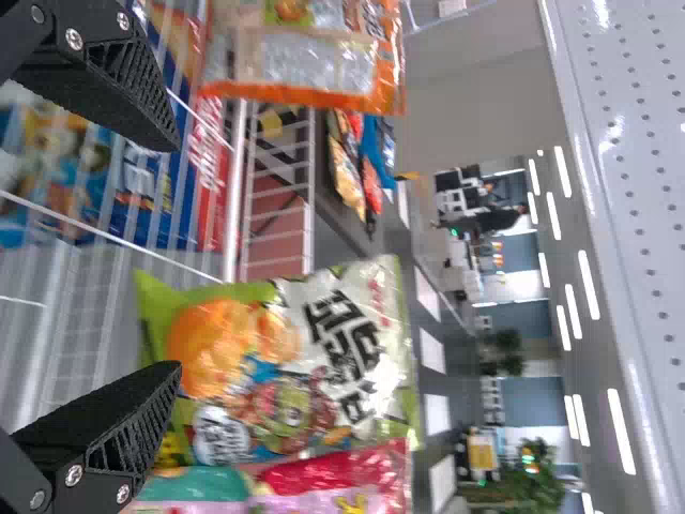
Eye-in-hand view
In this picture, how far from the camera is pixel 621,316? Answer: 11.9 inches
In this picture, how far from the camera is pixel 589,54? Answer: 14.6 inches
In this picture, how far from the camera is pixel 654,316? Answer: 11.6 inches
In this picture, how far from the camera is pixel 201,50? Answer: 17.7 inches
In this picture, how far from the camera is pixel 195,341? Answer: 11.9 inches
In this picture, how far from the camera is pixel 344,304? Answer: 13.5 inches
